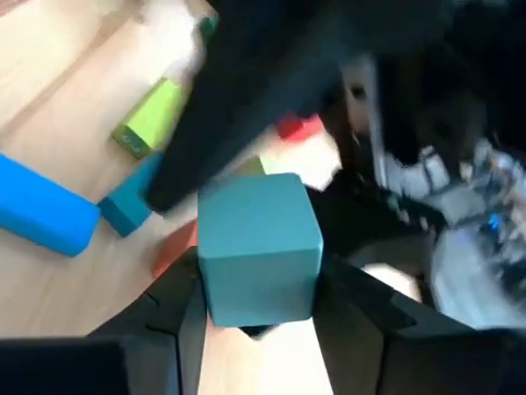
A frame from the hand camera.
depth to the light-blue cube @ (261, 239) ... 3.4 in.
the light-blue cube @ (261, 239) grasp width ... 1.1 in.
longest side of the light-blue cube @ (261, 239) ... 1.6 in.
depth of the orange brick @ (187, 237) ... 7.4 in.
